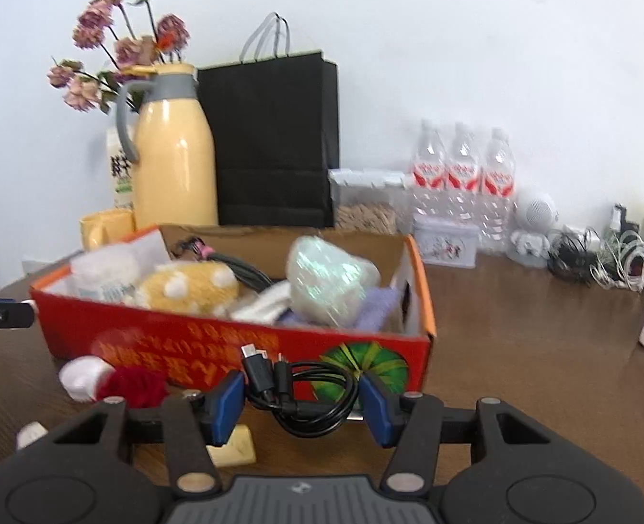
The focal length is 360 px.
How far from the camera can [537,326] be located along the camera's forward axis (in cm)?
34.3

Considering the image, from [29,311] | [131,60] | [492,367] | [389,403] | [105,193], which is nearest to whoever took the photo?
[389,403]

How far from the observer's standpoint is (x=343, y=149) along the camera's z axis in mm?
650

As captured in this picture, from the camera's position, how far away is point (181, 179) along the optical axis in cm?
48.9

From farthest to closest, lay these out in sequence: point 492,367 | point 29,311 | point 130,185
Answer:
point 130,185
point 492,367
point 29,311

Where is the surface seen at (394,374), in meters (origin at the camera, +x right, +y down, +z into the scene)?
(0.042, 0.063, 0.195)

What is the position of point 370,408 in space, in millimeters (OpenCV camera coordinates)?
(16, 46, 107)

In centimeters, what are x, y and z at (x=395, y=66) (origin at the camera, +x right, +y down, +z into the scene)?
(13.6, -35.7, 57.3)

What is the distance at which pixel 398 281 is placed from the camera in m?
0.390

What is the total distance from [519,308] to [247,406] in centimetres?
33.6

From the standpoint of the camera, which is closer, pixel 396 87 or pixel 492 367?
pixel 492 367

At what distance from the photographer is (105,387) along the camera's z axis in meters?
0.188

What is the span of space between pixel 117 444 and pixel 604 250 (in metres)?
0.711

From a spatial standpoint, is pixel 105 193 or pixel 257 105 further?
pixel 105 193

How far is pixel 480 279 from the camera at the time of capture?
477 mm

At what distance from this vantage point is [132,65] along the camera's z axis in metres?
0.478

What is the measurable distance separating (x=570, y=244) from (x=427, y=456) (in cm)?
62.5

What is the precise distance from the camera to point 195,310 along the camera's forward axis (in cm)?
29.7

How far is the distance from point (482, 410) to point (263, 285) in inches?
11.96

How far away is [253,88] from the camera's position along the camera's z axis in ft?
1.811

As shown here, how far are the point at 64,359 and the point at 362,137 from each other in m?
0.583

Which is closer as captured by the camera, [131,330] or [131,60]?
[131,330]

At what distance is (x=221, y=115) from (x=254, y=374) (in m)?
0.570
